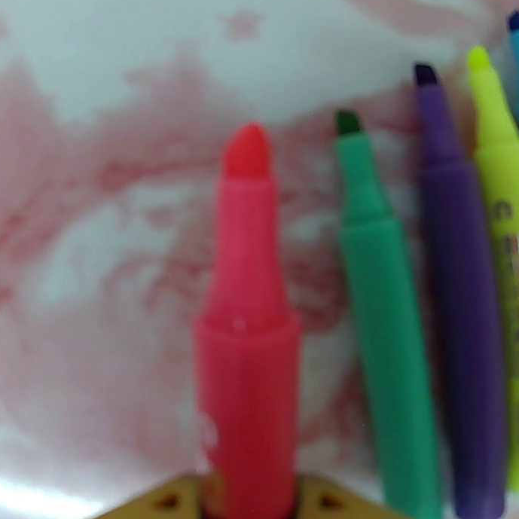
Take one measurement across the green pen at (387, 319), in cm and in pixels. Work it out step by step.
Physical size ≈ 1.4 cm
Endpoints: (355, 326), (419, 314)
Size in the image = √((419 - 355)² + (326 - 314)²) = 65 px
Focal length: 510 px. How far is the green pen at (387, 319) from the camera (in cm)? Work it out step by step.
Distance = focal length · physical size / size in the image = 510 · 1.4 / 65 = 11.0 cm
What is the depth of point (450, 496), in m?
0.12
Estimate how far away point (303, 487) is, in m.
0.08
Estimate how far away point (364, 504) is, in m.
0.07
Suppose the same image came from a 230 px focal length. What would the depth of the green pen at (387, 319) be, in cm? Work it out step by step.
Distance = focal length · physical size / size in the image = 230 · 1.4 / 65 = 5.0 cm
